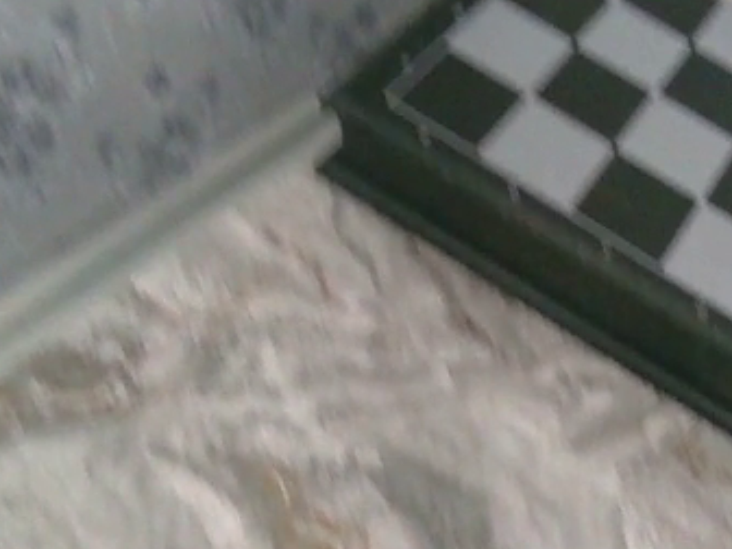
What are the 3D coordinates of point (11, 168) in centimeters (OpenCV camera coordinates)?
(-12.4, -3.7, 33.1)

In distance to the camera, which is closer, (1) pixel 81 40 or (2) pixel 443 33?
(1) pixel 81 40

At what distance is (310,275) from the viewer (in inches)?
13.16

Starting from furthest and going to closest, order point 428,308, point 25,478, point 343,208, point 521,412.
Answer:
1. point 343,208
2. point 428,308
3. point 521,412
4. point 25,478

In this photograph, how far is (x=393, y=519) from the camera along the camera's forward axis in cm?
28.4

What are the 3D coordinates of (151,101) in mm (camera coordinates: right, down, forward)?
(-83, -68, 364)

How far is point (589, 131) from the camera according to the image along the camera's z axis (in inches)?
13.17

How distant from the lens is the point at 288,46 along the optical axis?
0.41 metres

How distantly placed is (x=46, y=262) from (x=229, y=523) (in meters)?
0.13

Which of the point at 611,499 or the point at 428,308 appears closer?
the point at 611,499

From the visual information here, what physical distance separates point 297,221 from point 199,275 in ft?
0.14

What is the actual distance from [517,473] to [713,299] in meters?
0.10

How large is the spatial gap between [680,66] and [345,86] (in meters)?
0.15

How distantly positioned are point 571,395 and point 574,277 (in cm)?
4.5

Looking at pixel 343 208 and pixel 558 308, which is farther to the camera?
pixel 343 208

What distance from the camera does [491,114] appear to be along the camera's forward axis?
1.095ft

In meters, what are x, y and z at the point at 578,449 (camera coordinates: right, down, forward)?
(0.078, 0.064, 0.303)

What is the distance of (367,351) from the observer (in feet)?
1.04

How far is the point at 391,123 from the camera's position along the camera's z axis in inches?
12.82

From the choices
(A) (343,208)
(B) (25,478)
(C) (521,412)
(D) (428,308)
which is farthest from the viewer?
(A) (343,208)

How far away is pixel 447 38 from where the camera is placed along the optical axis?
0.35m

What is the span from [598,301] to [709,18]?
6.33 inches

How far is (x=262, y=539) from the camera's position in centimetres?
27.8
